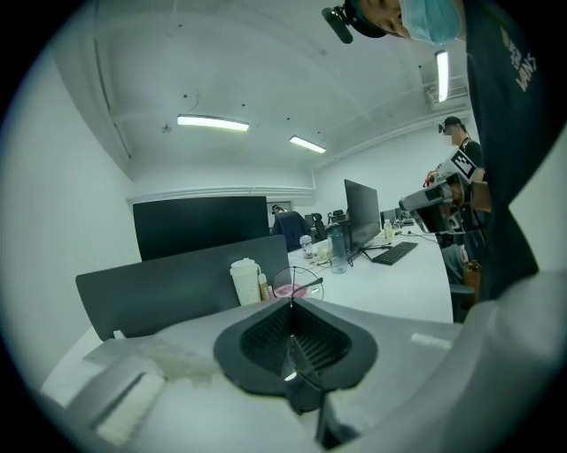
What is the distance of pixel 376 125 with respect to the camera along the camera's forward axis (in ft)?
8.286

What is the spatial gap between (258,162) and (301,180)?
1534 mm

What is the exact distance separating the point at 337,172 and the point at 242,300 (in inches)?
166.59

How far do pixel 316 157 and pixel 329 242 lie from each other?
171.90 inches

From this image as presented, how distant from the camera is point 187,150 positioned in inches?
97.44

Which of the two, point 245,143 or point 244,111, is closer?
point 244,111

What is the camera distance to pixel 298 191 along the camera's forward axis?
4.122 m

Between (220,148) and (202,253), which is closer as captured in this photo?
(202,253)

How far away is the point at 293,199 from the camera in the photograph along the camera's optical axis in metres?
4.231

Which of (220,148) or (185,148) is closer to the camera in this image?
(185,148)

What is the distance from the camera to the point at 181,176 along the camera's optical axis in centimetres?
242.2

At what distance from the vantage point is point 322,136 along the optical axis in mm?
3250

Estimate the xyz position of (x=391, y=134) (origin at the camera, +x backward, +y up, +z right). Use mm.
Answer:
(-2288, 2260, 2436)

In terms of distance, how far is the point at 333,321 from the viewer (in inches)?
2.55

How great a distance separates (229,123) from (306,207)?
3.329 meters

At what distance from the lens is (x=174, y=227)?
43.9cm

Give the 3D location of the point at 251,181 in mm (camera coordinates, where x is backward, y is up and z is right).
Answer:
(-3332, 1275, -966)

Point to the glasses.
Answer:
(299, 280)
